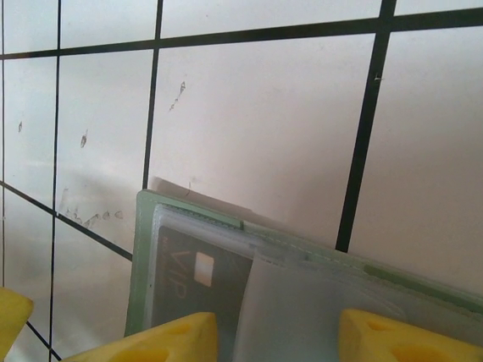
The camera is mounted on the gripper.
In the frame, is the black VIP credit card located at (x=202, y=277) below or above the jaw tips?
above
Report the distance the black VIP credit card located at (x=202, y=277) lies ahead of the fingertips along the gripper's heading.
about 2.9 centimeters
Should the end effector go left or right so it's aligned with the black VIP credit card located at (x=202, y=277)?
left
